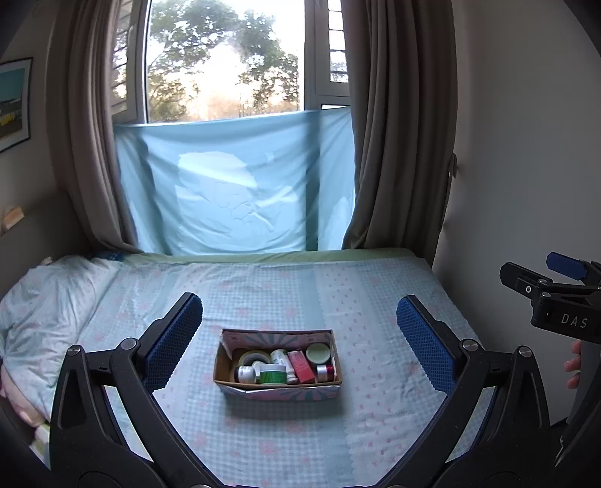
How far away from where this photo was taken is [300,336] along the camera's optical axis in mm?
607

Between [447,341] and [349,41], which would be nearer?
[447,341]

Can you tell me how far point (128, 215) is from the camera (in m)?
1.06

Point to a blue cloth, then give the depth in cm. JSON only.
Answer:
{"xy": [240, 188], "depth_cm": 117.4}

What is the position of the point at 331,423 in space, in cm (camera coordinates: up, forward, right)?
(-49.1, 43.0, 8.0)

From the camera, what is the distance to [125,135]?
0.93m

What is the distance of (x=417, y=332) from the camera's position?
91 millimetres

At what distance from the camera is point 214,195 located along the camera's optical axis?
118.2 centimetres

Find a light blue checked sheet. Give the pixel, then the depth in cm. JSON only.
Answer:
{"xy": [338, 300], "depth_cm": 81.8}

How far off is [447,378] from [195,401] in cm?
67.7

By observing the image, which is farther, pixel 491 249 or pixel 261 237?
pixel 261 237

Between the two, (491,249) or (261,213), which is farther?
(261,213)

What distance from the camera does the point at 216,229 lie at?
128.9cm

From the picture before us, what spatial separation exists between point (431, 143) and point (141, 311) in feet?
4.68

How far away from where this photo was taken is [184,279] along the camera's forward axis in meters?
0.90

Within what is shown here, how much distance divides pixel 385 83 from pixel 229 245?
3.882 feet

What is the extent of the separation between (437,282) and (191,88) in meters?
1.49

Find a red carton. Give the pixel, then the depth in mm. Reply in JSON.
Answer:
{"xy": [301, 366], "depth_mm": 554}

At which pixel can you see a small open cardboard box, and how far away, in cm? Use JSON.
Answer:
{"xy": [278, 389], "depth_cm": 45.1}

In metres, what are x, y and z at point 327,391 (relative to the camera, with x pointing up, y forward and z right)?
(-0.407, 0.477, 0.069)

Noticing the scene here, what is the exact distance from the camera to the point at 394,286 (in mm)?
862

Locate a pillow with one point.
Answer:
(45,300)
